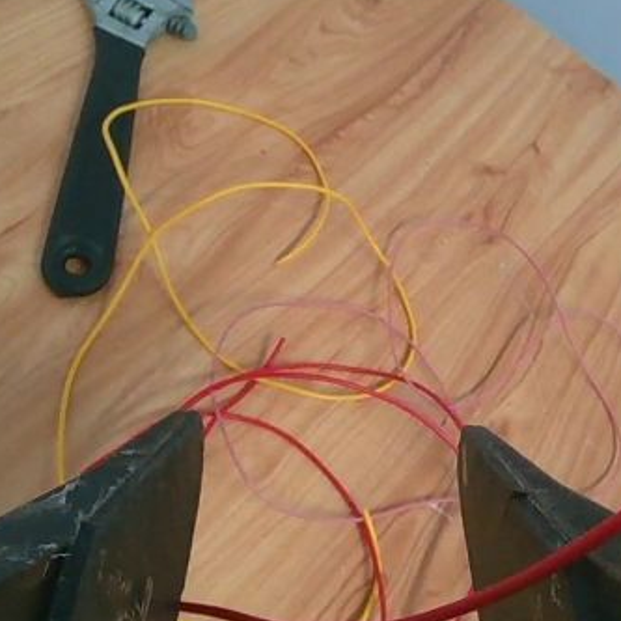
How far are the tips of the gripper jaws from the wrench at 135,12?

0.26 m.

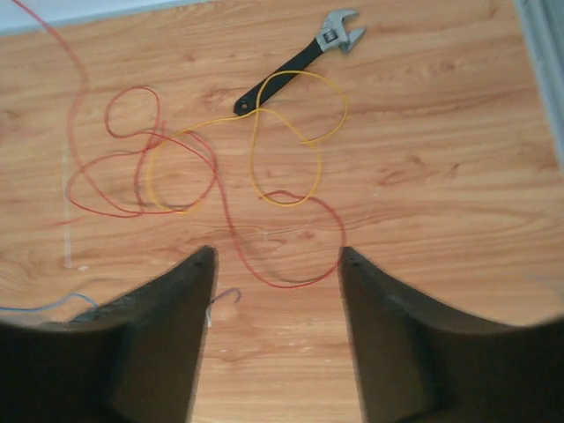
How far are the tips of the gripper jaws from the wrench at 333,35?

0.36 m.

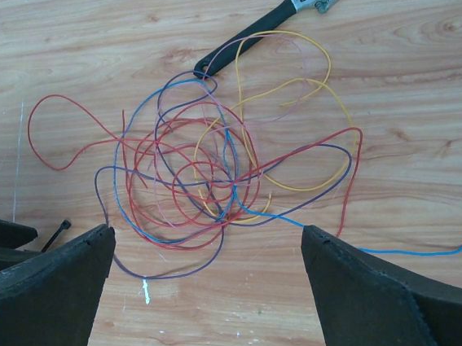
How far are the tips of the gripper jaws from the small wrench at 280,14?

0.30 m.

